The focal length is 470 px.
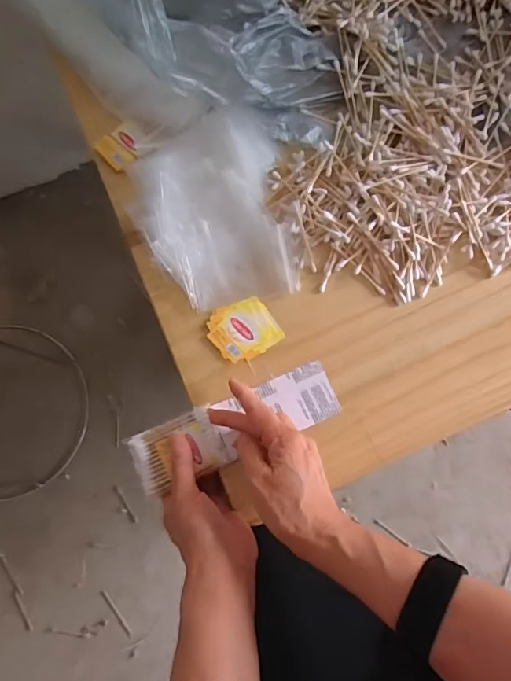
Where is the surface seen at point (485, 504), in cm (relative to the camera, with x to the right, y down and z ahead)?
(42.3, 30.1, 87.2)

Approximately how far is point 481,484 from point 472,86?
0.690 meters

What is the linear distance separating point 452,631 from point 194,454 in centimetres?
22.8

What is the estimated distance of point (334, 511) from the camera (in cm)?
33.8

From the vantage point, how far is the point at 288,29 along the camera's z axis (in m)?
0.473

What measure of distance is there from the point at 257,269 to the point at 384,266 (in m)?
0.121

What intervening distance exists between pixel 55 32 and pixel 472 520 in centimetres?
95.0

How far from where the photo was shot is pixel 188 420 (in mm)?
421

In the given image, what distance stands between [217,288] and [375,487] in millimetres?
595

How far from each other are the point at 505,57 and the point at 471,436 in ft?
2.125

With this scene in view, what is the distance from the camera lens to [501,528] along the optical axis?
2.814 feet

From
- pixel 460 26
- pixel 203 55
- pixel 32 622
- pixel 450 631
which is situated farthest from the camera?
pixel 32 622

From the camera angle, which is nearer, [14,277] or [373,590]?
[373,590]

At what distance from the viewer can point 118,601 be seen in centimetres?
85.3

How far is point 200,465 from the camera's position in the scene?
16.21 inches

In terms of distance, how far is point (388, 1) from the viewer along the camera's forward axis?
49.1 centimetres

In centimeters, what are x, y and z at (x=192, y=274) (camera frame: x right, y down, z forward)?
(-6.0, -6.3, 44.9)

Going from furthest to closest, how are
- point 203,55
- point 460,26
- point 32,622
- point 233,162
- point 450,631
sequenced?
1. point 32,622
2. point 460,26
3. point 233,162
4. point 203,55
5. point 450,631

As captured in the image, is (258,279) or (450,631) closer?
(450,631)

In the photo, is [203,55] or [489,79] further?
[489,79]

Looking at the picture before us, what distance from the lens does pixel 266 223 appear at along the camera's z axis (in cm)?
45.0

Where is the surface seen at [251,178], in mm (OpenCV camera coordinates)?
(-3, -156, 455)

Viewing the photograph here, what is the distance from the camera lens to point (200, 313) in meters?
0.446
